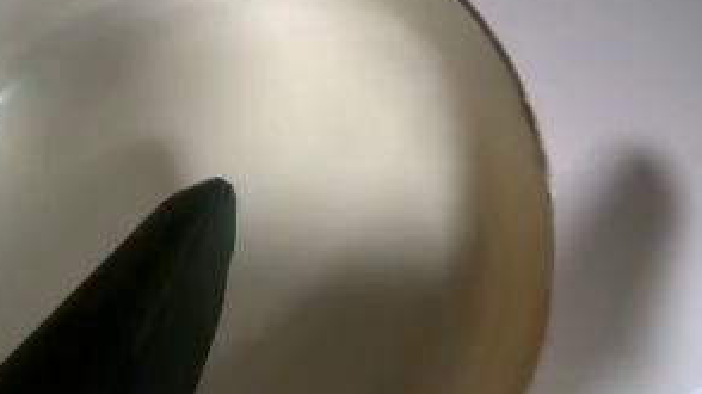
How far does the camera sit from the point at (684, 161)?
Somewhere near 7.7 in.

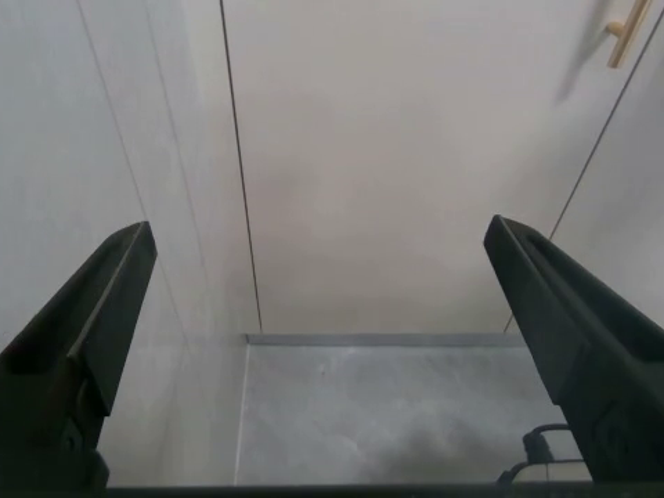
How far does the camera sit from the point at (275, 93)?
Somewhere near 21.5 in.

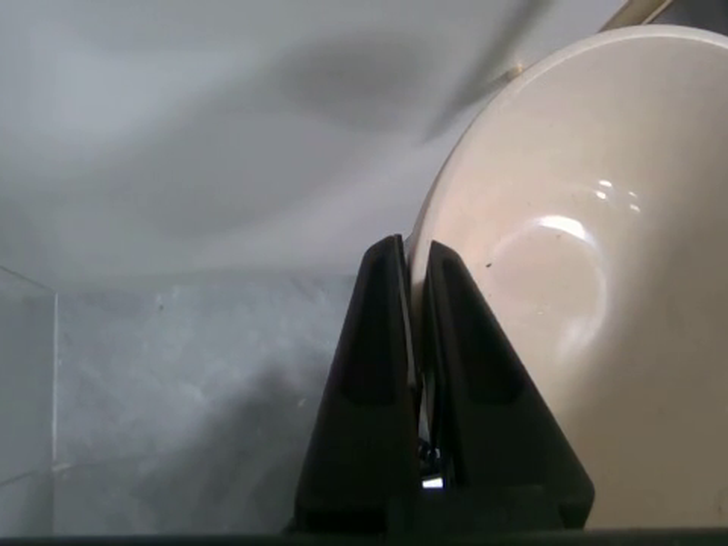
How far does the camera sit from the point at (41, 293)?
Somewhere near 24.7 in.

